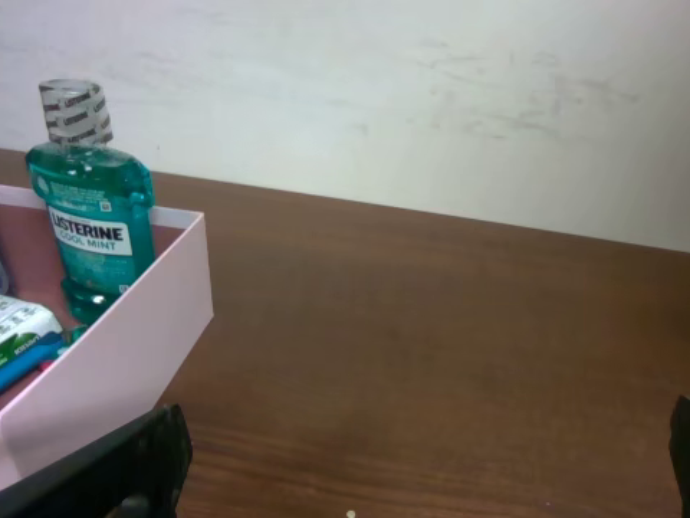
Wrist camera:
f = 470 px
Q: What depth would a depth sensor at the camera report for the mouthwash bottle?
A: 0.283 meters.
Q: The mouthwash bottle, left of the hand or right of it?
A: Left.
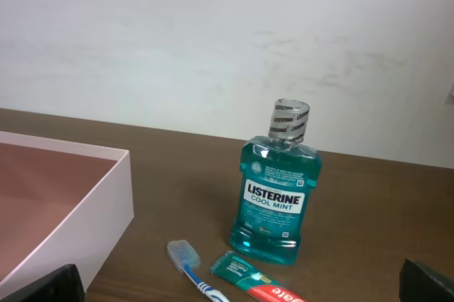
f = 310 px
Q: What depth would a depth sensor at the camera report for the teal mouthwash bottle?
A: 0.277 meters.
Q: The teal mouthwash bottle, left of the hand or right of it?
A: Right.
